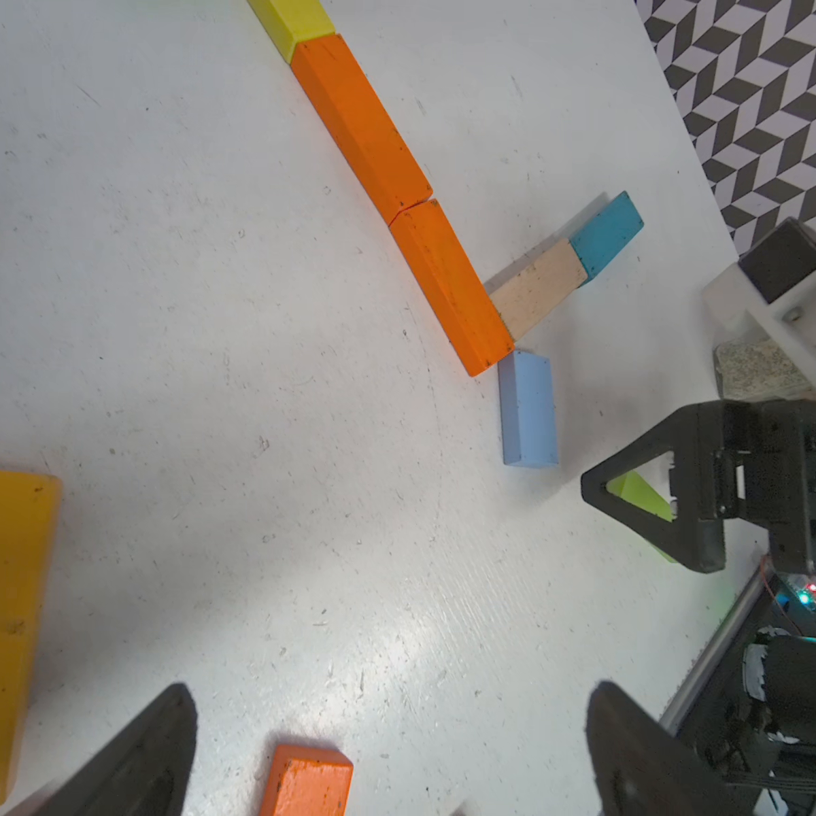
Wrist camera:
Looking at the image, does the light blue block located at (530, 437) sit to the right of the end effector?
yep
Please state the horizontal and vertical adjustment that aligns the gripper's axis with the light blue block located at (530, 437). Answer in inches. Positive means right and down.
(3.6, 1.2)
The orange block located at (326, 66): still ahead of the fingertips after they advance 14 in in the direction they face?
nope
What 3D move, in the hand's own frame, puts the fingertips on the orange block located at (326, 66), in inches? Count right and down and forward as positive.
(-0.8, -5.5, 8.7)
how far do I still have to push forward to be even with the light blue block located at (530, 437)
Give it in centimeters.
16.6
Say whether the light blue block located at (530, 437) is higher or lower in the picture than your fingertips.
higher
